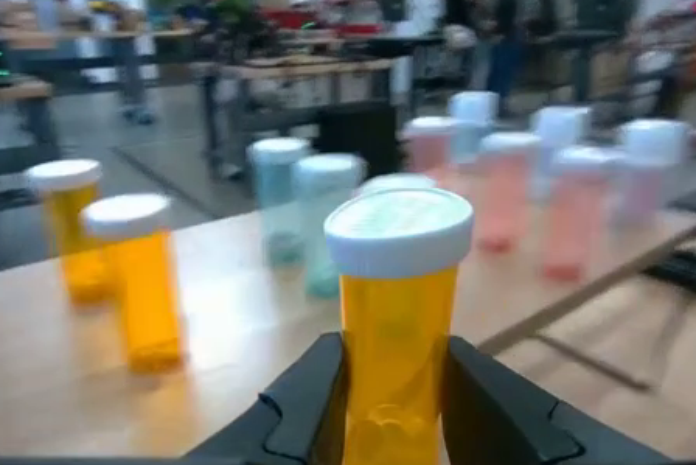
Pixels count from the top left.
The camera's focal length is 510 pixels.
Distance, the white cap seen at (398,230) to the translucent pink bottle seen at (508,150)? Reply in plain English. Straight line: 19.7 cm.
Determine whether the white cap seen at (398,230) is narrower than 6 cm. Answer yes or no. yes
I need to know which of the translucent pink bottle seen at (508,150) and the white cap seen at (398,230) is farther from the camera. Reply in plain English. The translucent pink bottle, by depth.
